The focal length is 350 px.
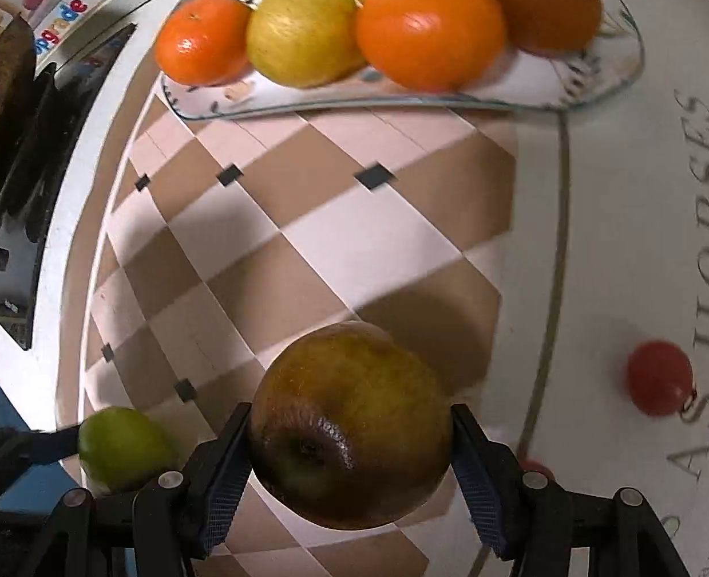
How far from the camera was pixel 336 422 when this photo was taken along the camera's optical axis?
0.267ft

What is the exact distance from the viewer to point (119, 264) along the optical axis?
7.96 inches

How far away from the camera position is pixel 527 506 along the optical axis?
0.063 metres

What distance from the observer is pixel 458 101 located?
121 millimetres

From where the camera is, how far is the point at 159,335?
0.181m

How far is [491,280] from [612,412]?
7.5 cm

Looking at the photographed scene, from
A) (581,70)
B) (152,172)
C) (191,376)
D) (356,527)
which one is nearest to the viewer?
(356,527)

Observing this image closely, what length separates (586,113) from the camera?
0.410ft

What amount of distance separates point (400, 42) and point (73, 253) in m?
0.287

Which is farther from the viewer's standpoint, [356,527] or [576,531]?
[356,527]

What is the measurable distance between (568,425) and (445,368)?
0.187 ft

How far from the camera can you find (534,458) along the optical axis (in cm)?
11.6

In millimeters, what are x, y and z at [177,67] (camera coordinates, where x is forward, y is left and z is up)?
(149, 96, 124)

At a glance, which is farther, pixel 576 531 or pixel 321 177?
pixel 321 177

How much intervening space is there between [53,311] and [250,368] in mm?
238

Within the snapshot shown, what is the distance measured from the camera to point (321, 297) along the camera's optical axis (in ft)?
0.499

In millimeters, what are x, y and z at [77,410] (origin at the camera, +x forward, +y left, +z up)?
(206, 223, -92)

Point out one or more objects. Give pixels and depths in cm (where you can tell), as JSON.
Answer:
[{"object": "brown-green apple", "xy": [350, 424], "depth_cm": 8.1}, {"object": "brown fruit", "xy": [545, 0]}, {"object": "glass plate", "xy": [606, 83]}, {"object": "small red fruit", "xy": [660, 378]}]
